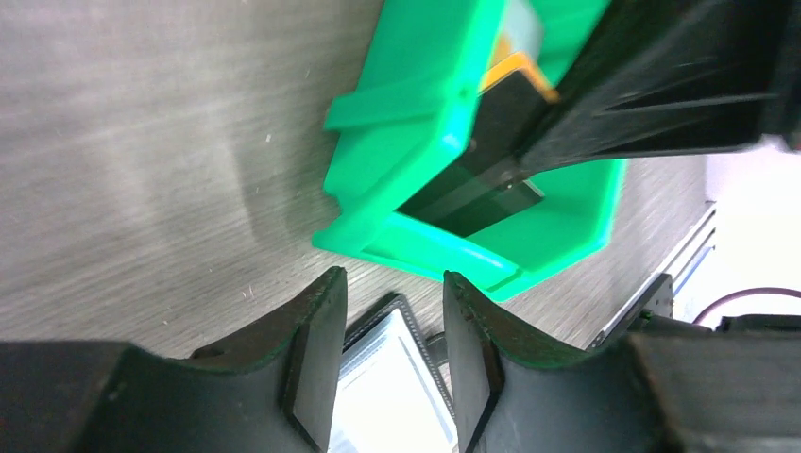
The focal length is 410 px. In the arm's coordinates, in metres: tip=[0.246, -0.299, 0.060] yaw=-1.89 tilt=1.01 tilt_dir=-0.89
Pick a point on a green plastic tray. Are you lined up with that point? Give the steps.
Green plastic tray: at (401, 120)
Spot straight below the gripper: (325, 261)
Gap right in the picture ~ -0.004 m
Gap up in the picture ~ 0.056 m
Picture right, in the arm's axes = (cos(yaw), sin(yaw)) = (cos(-1.89), sin(-1.89)) = (-0.314, -0.949)
Picture up, in the arm's axes = (-sin(yaw), cos(yaw)) = (0.949, -0.314)
Move = gap right * picture right + gap up * picture up = -0.004 * (-0.314, -0.949) + 0.056 * (0.949, -0.314) = (0.054, -0.014) m
Target = tip + move = (0.246, -0.299) + (0.054, -0.014) = (0.300, -0.313) m
Distance to move = sqrt(0.054**2 + (-0.014)**2) = 0.056 m
Lined up (within 0.02 m)? 0.056 >= 0.02, so no
